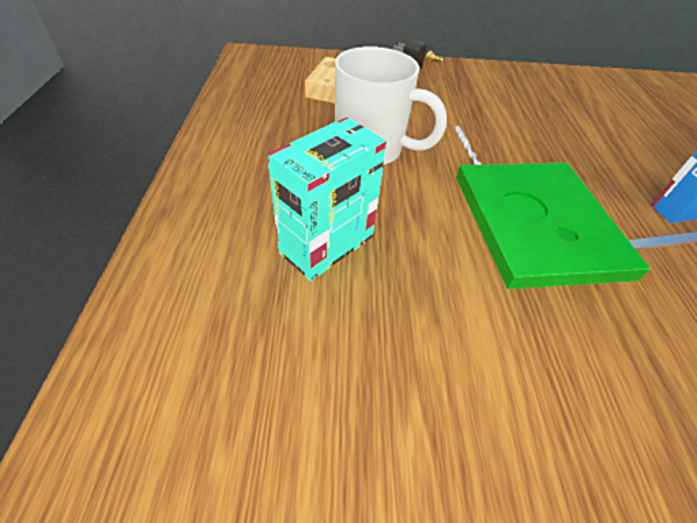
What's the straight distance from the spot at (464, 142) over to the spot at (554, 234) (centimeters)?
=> 15.4
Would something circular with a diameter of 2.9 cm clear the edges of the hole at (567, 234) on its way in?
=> No.
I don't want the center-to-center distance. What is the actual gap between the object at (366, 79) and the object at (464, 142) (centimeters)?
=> 5.4
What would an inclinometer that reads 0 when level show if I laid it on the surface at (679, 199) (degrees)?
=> 90
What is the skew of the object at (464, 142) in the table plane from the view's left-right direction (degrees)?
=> 82
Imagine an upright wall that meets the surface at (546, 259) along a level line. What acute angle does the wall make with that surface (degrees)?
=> 90
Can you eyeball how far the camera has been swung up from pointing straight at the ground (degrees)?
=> 40
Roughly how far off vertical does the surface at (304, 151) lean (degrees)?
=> 90
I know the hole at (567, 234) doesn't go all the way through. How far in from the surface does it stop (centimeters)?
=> 0.3
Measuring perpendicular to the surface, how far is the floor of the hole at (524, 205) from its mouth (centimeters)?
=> 0.4
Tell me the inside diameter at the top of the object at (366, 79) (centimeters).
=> 7.1
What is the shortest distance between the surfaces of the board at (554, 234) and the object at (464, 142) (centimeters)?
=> 1.1
